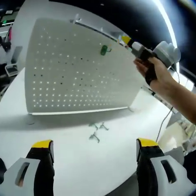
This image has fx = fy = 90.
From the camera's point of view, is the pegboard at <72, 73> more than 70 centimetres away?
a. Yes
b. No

b.

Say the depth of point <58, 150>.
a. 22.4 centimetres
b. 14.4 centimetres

a.

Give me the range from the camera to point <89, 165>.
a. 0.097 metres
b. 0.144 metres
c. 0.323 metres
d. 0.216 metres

d.

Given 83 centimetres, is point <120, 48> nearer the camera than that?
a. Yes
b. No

a.

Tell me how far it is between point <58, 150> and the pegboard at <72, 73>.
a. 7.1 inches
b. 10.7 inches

b.

